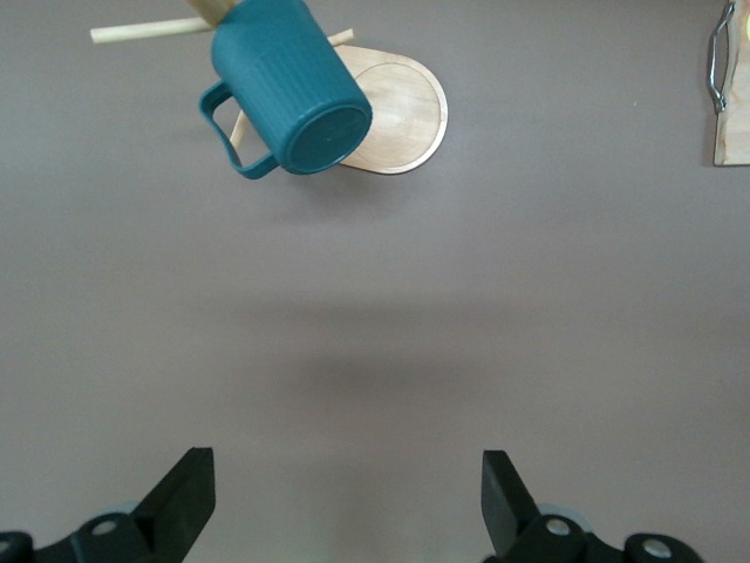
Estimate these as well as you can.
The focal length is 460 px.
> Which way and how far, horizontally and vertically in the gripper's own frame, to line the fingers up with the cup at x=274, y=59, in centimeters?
Shift 5.6 centimeters to the left and 19.6 centimeters up.
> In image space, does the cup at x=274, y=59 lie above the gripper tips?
Yes.
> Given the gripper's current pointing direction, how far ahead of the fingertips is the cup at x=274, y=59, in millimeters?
143 millimeters along the approach axis.
